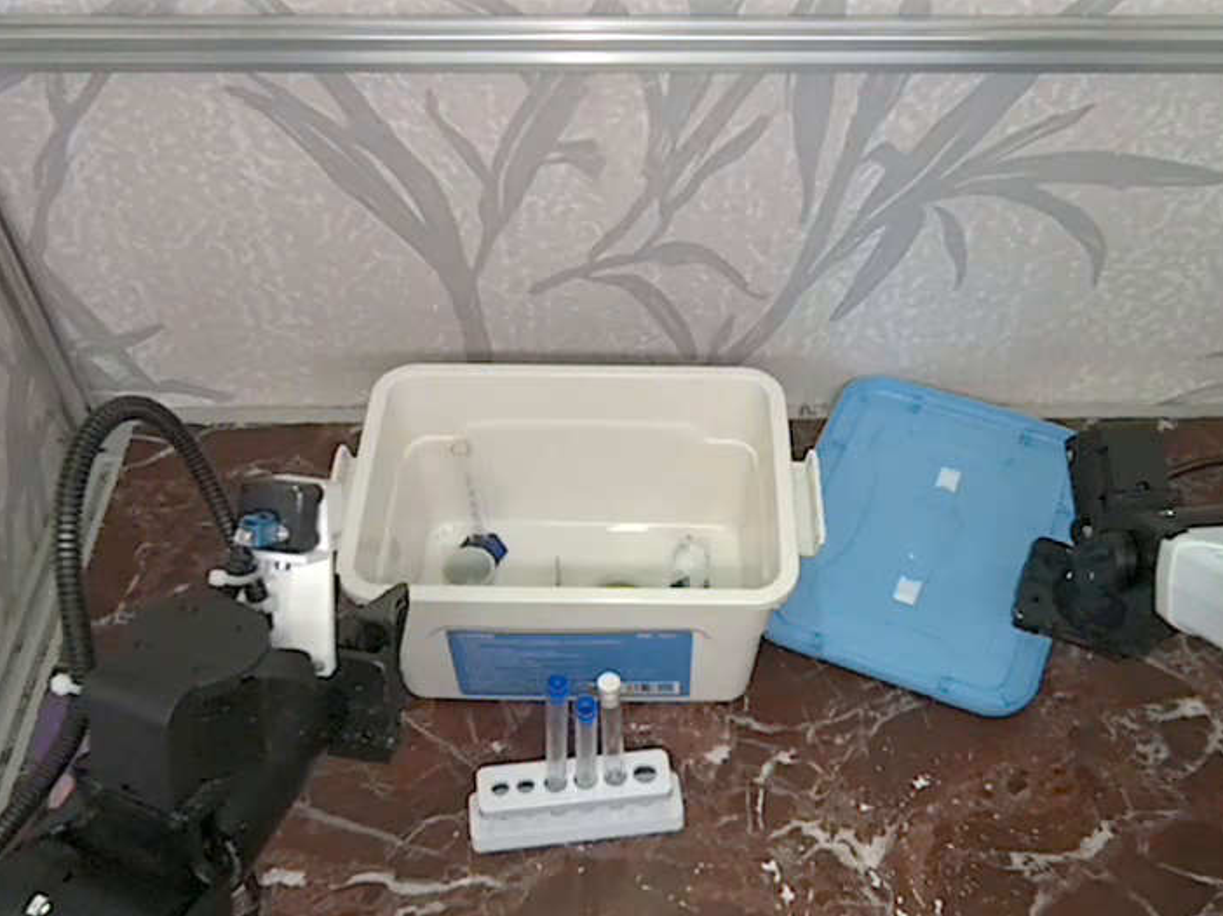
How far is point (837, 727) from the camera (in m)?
1.034
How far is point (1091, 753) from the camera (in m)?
1.017
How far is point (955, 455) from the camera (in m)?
1.226
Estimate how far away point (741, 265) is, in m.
1.164
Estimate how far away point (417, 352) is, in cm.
123.8
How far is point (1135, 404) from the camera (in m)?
1.297
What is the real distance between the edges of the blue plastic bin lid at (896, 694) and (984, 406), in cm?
34.0
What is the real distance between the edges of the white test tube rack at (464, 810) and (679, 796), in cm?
16.0
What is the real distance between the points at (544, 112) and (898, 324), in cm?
39.4
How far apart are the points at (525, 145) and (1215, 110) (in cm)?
56.6
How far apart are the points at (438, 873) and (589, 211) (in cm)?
56.7
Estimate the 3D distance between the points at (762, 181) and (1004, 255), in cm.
23.8
